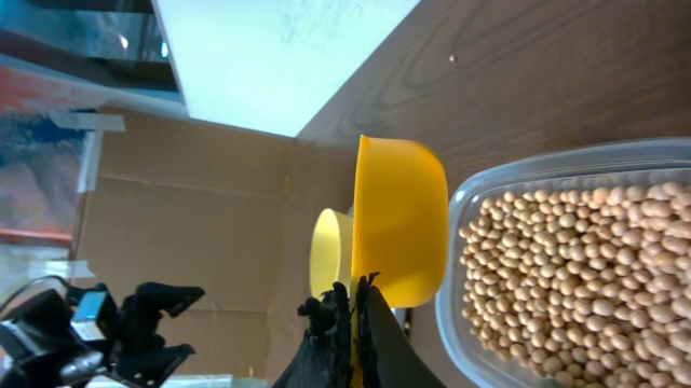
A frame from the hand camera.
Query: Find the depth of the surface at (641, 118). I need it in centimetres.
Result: 19.2 cm.
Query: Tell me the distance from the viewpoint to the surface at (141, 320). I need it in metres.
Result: 0.448 m.
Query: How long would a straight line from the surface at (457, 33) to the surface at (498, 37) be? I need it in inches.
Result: 2.8 in.
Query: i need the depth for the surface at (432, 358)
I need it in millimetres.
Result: 335 mm.
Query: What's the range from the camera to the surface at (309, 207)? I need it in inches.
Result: 35.1 in.
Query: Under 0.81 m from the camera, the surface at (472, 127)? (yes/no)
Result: Yes.
